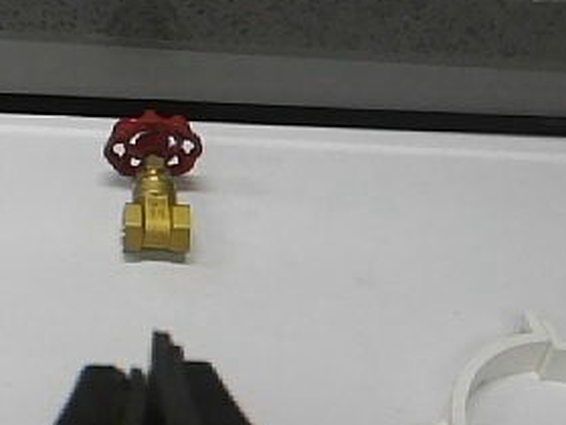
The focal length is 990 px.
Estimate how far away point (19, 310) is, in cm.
46.7
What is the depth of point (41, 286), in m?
0.482
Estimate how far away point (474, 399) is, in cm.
44.7
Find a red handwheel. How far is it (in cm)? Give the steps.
Pixel: (148, 134)
Edge pixels: (108, 142), (201, 142)
Size in pixels = 201 − 108 = 93 px
True size ≈ 5.1 cm
Depth = focal length × true size ÷ size in pixels = 990 × 5.1 ÷ 93 = 54.3 cm
